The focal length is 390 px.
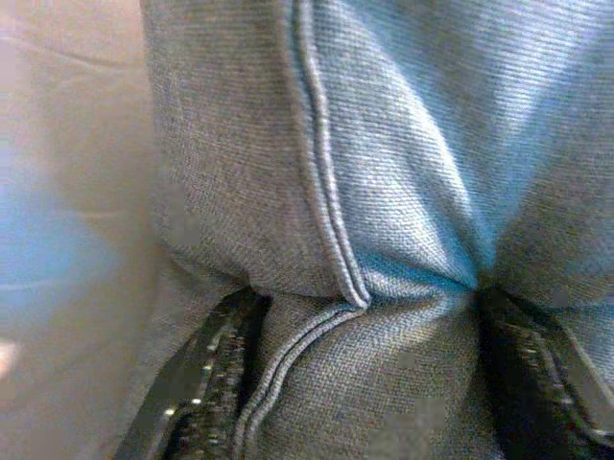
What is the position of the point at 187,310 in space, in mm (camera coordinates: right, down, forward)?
(-35, 23, 108)

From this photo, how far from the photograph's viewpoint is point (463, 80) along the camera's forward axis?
0.216ft

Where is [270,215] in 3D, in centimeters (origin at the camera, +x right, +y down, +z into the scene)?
(-0.8, -0.2, 7.2)

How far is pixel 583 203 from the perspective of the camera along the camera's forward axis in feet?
0.26

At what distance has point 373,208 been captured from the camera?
68 mm

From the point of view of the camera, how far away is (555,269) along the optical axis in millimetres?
89

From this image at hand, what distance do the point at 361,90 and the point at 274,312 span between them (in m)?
0.05

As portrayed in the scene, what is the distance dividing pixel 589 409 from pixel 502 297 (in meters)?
0.03

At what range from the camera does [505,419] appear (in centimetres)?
8.1

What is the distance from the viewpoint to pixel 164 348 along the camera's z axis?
103 mm

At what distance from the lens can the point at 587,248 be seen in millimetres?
82

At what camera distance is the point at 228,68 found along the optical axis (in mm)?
62

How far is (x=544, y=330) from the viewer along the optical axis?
3.03 inches

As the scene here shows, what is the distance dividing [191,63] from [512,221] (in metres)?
0.07

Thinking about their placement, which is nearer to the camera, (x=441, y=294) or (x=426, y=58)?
(x=426, y=58)

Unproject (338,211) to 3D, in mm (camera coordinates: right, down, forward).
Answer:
(4, -3, 66)

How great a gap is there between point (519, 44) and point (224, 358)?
0.248 ft

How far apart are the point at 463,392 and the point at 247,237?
0.188ft

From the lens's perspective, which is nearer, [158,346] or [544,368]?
[544,368]

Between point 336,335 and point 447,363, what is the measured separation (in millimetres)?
25
